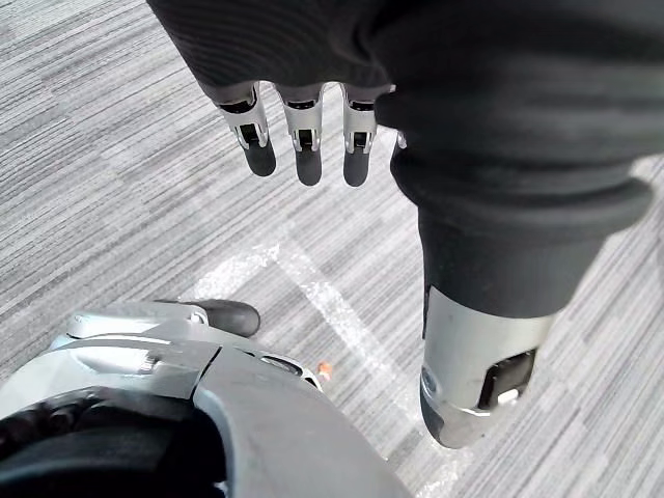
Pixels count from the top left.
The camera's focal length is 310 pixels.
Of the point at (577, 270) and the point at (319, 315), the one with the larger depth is the point at (319, 315).
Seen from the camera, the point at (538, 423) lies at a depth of 67.6 centimetres.
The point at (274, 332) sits 55.6 centimetres from the camera.
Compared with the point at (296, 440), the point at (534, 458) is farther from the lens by 60.0 centimetres.
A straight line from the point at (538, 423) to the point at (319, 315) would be 53.9 centimetres long.
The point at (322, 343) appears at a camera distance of 57.4 centimetres.
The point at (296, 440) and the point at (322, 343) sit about 53.1 centimetres from each other.
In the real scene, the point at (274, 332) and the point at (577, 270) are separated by 54.2 centimetres, point to point.
